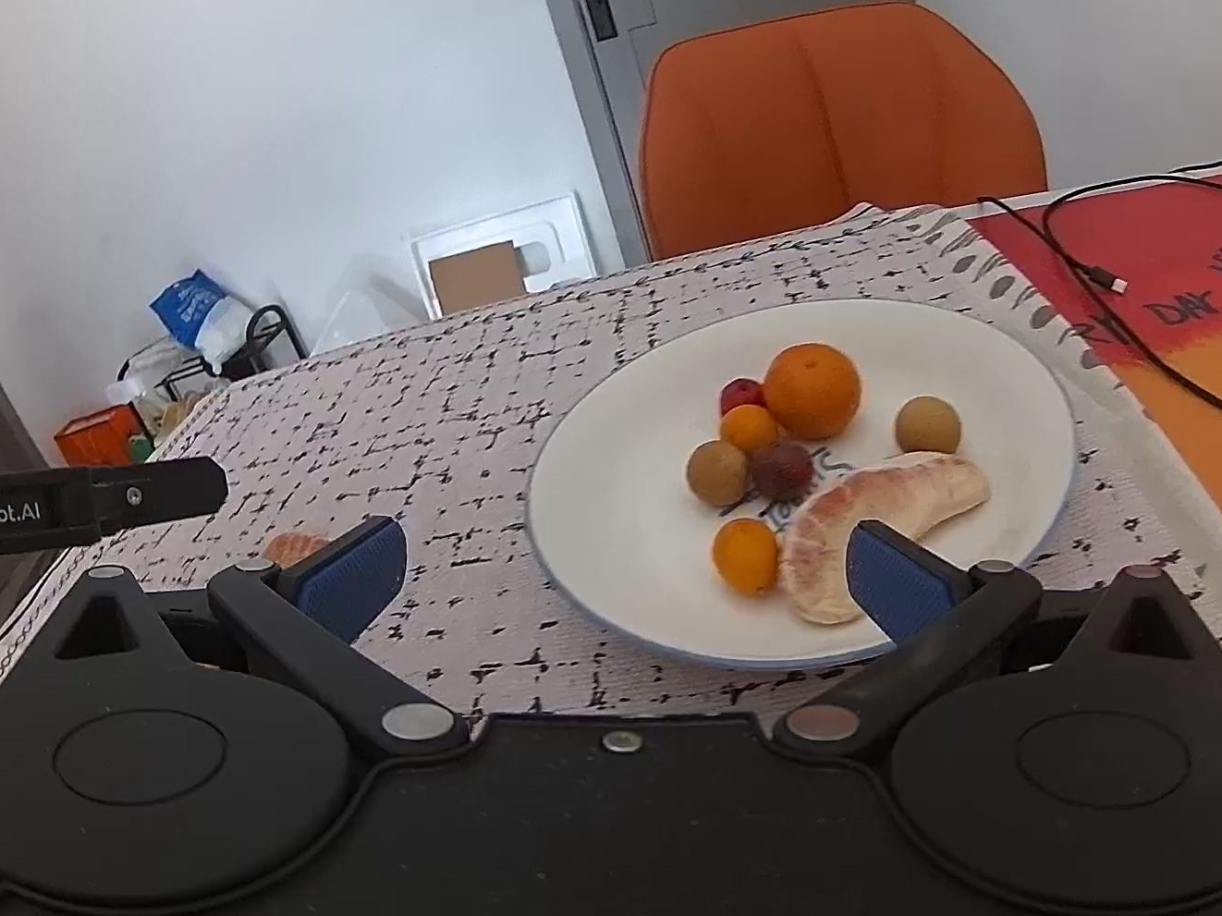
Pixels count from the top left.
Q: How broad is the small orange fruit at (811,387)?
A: 1.6 inches
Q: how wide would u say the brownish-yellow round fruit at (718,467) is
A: 0.9 inches
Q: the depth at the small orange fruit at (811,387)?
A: 10.4 inches
